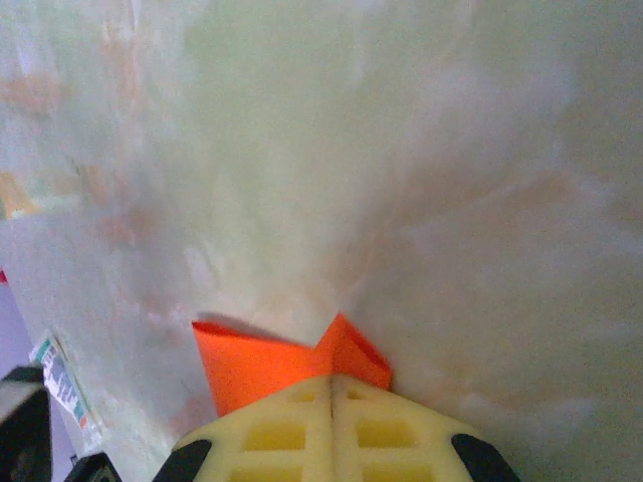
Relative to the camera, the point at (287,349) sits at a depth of 104 millimetres.
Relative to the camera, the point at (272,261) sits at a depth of 99 millimetres.
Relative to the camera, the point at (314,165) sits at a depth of 80 millimetres.
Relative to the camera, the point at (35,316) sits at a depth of 445 millimetres.
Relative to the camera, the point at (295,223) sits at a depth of 89 millimetres.
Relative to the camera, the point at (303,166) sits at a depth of 82 millimetres.
